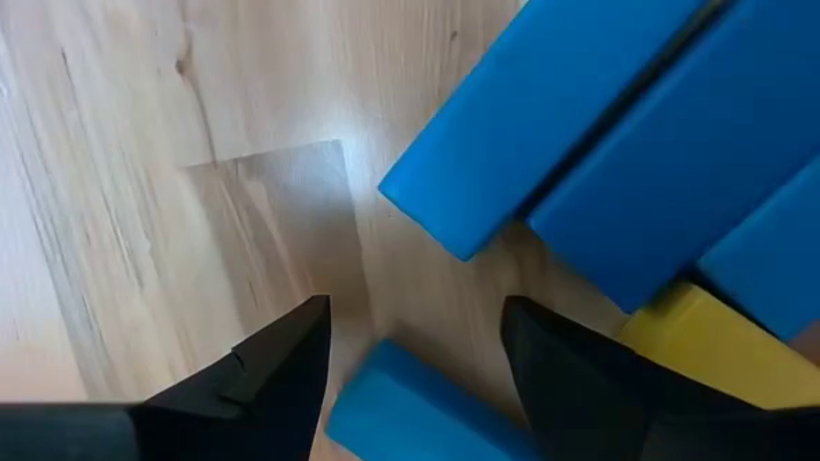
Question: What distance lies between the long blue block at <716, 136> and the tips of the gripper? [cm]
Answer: 6.9

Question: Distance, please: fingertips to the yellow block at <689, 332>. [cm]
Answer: 5.4

